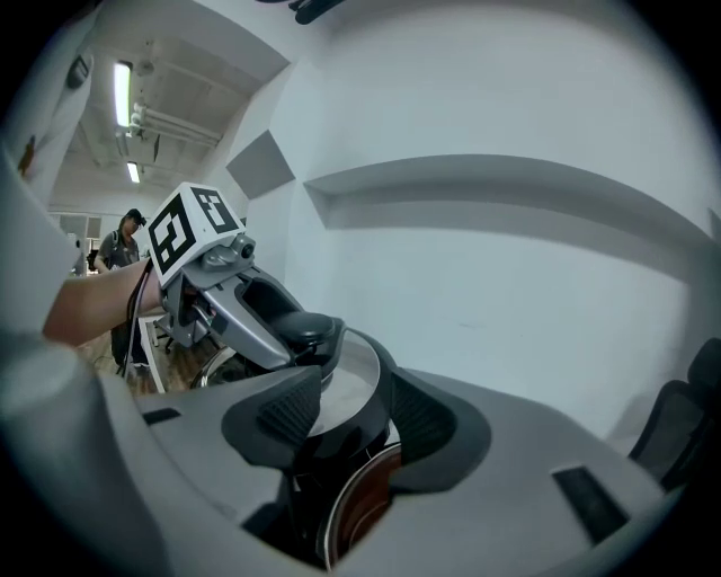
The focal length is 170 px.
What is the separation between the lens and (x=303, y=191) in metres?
0.56

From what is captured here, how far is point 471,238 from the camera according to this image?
0.45m

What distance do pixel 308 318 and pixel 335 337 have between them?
0.04m

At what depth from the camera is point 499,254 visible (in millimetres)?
413

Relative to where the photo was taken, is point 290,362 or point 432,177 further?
point 432,177

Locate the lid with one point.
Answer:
[350,378]

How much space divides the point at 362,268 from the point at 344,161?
368 mm

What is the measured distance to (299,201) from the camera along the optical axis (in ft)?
1.83

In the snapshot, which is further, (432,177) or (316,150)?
(316,150)

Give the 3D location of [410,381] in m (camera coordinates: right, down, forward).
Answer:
(0.027, 0.053, 0.083)

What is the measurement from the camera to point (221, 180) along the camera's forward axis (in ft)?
3.73

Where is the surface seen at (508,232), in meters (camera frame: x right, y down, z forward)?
(0.438, -0.152, 0.396)

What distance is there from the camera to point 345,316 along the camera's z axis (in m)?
0.67

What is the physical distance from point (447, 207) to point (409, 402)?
563 millimetres

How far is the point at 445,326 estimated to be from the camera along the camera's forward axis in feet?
1.61

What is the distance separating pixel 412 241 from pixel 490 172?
31.0 centimetres

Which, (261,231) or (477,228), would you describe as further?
(261,231)

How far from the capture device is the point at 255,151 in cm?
47.6
